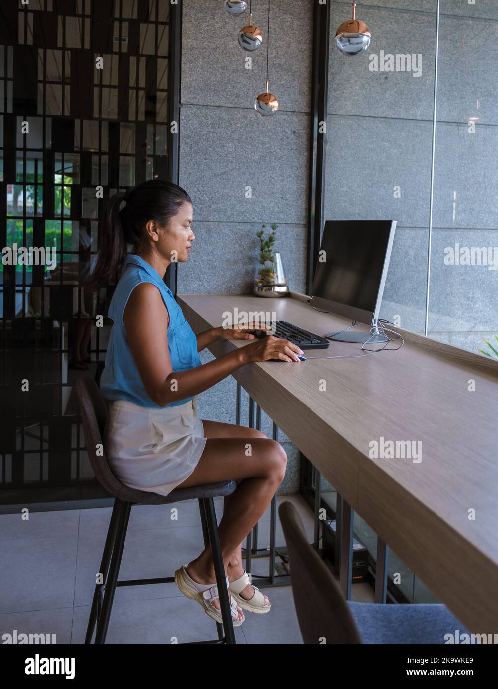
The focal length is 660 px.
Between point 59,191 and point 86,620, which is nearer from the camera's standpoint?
point 86,620

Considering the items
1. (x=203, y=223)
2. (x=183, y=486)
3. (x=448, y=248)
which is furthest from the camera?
(x=203, y=223)

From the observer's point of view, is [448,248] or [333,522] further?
[333,522]

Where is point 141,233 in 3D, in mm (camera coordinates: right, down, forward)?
(-331, -342, 2033)

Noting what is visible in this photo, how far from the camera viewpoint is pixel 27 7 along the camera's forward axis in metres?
3.04

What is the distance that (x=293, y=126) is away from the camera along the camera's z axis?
11.0 ft

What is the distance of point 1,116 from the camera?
121 inches

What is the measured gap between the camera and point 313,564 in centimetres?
67

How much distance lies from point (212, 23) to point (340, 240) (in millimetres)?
1495

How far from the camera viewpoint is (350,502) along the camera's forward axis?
1.09 metres

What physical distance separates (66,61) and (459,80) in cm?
187

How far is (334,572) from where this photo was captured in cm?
264

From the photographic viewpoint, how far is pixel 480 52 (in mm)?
2035

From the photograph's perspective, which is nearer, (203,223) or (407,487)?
(407,487)

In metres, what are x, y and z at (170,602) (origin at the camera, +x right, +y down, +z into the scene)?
(-0.29, 0.96, 2.46)

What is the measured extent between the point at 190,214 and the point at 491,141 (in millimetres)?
930

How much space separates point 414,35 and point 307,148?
0.97 meters

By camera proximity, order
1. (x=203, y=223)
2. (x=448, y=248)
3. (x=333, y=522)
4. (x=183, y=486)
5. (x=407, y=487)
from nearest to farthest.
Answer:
(x=407, y=487)
(x=183, y=486)
(x=448, y=248)
(x=333, y=522)
(x=203, y=223)

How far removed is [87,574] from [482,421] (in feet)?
6.29

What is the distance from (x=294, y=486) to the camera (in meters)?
3.57

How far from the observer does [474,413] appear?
1.30 m

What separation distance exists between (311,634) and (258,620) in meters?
1.74

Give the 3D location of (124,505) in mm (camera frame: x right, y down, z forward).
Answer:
(-327, 424, 1737)
